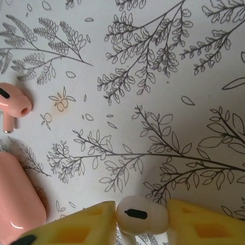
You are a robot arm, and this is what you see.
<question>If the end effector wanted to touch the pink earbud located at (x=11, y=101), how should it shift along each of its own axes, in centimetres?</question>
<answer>Left: 7.2 cm, up: 3.7 cm, forward: 4.3 cm.</answer>
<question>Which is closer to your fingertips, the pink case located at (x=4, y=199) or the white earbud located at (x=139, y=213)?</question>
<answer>The white earbud.</answer>
